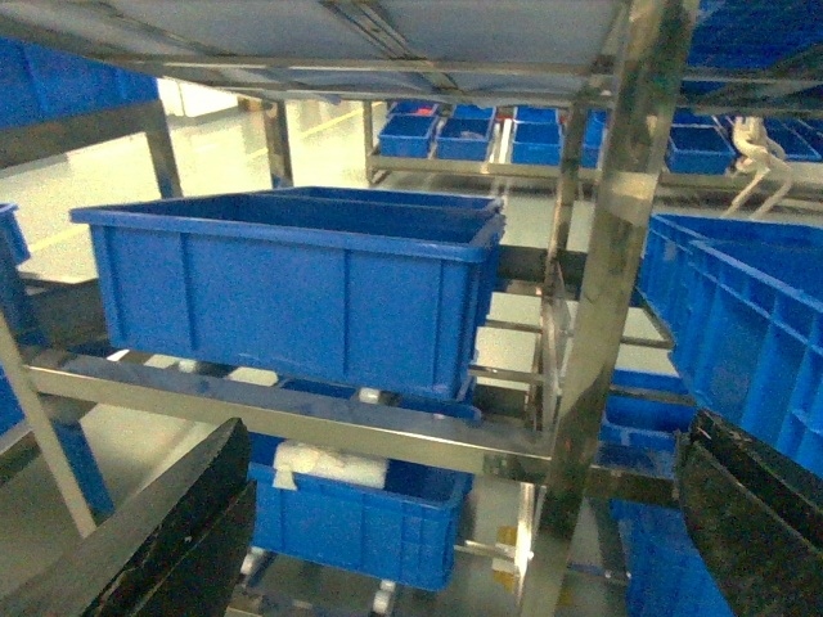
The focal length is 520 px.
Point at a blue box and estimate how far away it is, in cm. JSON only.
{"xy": [355, 292], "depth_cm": 54.5}
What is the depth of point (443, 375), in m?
0.556
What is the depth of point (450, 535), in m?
0.795
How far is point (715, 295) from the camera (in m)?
0.568
